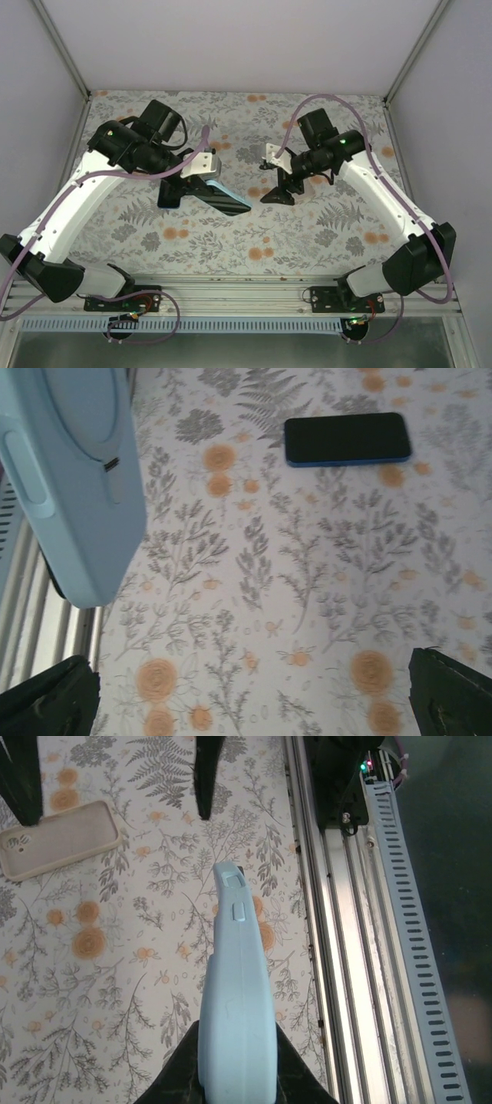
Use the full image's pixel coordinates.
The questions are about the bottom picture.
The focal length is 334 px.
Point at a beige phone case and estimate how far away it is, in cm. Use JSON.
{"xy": [60, 839], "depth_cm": 43.8}
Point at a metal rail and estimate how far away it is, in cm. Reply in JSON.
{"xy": [347, 965], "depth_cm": 39.8}
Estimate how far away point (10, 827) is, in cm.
43.1
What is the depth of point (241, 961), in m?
0.079
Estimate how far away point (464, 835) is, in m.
0.464
